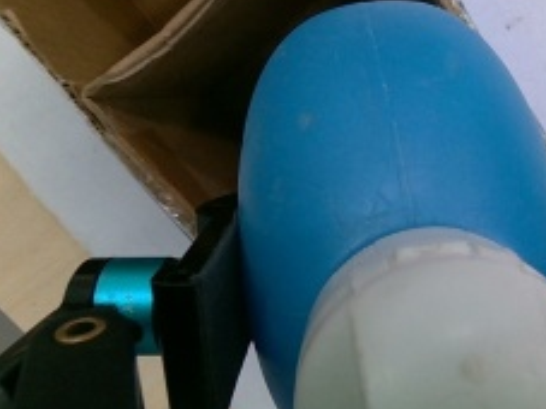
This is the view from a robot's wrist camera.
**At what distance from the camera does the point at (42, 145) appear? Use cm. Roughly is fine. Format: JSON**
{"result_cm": 34}

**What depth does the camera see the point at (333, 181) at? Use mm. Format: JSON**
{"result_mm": 82}

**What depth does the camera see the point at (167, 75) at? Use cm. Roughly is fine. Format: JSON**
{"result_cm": 19}

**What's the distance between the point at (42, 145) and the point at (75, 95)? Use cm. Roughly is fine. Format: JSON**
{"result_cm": 21}

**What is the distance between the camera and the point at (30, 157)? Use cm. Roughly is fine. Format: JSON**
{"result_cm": 35}

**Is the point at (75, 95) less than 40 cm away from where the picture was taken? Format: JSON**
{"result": true}

